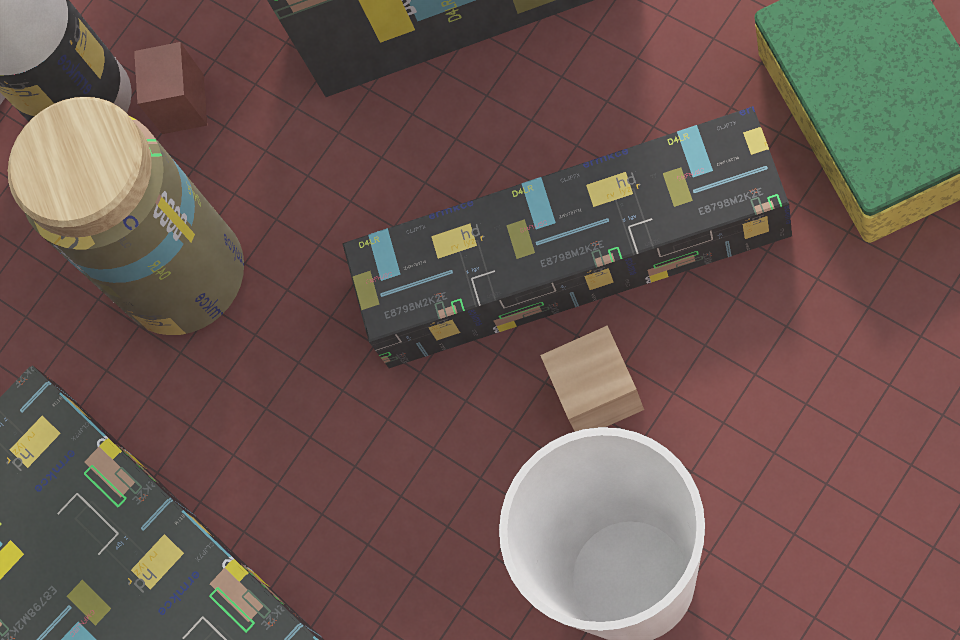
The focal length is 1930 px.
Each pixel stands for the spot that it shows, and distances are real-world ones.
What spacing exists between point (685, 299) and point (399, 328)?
0.12m

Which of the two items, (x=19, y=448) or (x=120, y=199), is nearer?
(x=120, y=199)

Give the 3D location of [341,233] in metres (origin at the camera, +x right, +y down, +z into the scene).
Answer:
(-0.063, -0.039, 0.874)

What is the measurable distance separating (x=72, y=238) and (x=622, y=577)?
0.859 ft

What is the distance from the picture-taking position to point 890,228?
819 mm

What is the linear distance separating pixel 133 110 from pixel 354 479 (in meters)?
0.22

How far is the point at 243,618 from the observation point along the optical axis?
791 mm

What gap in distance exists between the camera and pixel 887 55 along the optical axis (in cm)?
81.2

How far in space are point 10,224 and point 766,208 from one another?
356 mm

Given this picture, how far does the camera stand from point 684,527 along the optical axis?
2.480ft

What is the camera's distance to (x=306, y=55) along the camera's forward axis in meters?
0.86

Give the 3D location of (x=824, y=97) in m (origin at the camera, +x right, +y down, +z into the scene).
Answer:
(0.145, -0.093, 0.812)

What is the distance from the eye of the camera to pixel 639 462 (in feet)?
2.42

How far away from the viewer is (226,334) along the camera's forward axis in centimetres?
86.9

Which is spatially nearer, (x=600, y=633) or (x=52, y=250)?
(x=600, y=633)

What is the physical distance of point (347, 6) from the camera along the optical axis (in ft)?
2.73

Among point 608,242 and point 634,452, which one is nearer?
point 634,452
